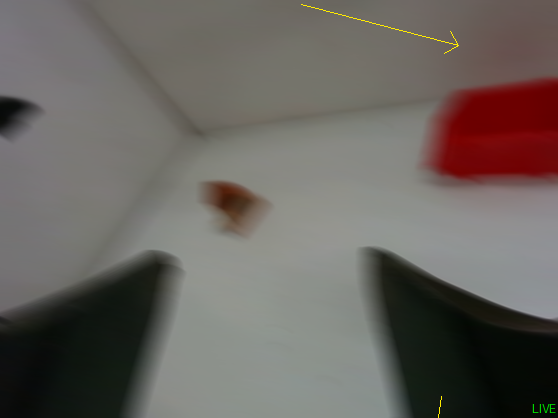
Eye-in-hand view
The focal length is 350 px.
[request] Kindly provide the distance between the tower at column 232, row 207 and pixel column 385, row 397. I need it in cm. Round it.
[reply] Best guess: 41 centimetres.
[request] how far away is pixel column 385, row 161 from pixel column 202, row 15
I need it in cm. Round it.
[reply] It comes to 48 centimetres.
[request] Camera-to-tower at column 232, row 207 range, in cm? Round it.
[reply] Its depth is about 67 centimetres.
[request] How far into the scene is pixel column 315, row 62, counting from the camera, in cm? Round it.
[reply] It's about 69 centimetres away.
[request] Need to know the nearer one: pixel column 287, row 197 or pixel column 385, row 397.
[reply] The closer one is pixel column 385, row 397.
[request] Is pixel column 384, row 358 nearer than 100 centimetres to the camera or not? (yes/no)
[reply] yes
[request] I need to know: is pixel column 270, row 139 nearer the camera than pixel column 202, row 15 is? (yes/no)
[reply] no
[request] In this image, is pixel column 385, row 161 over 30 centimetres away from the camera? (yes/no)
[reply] yes
